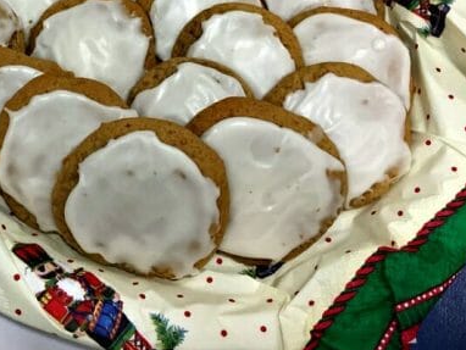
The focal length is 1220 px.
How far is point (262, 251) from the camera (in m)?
0.513
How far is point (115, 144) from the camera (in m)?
0.496
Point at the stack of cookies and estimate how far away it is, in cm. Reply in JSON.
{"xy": [133, 42], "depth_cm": 54.2}
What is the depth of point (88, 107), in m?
0.510
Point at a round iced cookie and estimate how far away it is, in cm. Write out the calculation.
Location: (143, 198)
Edges: (57, 178), (227, 217)
Apparent size = sqrt((227 - 57)**2 + (217 - 178)**2) = 174 px
Real size ~ 7.1 cm
Distance from the camera = focal length * real size / apparent size = 1220 * 7.1 / 174 = 49.8 cm
